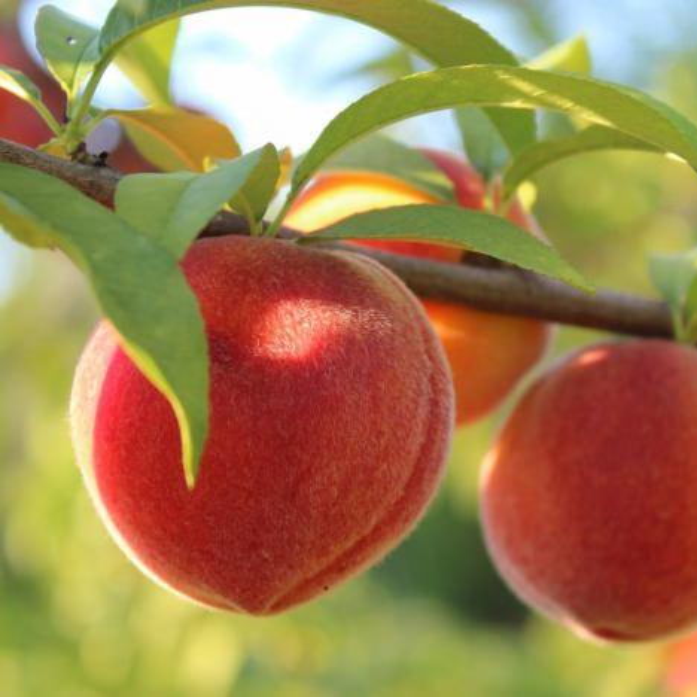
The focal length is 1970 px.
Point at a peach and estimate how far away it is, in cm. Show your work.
Location: (273, 428)
Opposite edges: (136, 562), (413, 297)
Apparent size = √((413 - 136)² + (562 - 297)²) = 383 px
Physical size ≈ 6.4 cm
Depth = focal length · physical size / apparent size = 1970 · 6.4 / 383 = 32.9 cm
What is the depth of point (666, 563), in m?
0.415
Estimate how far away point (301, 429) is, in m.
0.323
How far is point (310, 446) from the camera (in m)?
0.324
